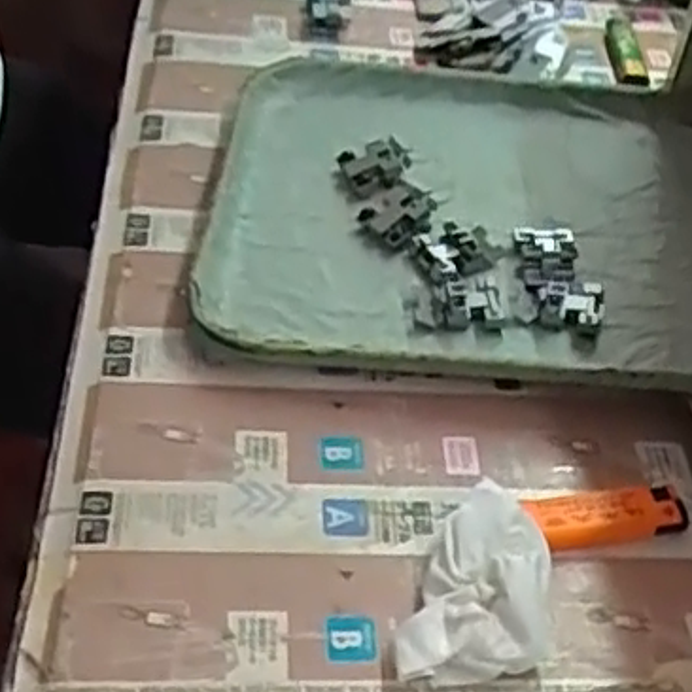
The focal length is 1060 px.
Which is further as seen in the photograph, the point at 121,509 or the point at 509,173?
the point at 509,173

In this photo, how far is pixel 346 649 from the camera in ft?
1.363

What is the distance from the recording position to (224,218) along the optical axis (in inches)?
22.76

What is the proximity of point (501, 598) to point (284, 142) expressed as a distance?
0.334m

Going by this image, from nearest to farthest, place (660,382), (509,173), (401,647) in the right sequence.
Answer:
(401,647), (660,382), (509,173)

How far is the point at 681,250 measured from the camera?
58.6 cm

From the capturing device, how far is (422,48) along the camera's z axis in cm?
74.5

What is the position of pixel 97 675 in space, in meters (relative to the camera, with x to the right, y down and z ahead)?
(-0.094, 0.124, 0.399)

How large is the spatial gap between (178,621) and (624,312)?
0.907ft

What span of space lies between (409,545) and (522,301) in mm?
155

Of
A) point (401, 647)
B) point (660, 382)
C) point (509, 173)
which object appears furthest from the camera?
point (509, 173)

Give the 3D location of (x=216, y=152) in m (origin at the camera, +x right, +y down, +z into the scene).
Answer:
(-0.075, -0.113, 0.632)

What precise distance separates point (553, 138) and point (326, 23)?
0.189 m

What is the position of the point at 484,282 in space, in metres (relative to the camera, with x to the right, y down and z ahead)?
(0.072, -0.033, 0.550)

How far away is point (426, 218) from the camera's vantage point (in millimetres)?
579

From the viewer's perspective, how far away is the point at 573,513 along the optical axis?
17.99 inches

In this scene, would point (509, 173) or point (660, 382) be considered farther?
point (509, 173)

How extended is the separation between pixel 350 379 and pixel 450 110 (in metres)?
0.227

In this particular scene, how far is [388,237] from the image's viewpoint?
0.579 metres

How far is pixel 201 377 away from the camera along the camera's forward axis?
1.682 ft

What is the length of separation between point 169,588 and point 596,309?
10.02 inches

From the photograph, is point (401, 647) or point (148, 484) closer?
point (401, 647)

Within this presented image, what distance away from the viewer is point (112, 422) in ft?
1.608
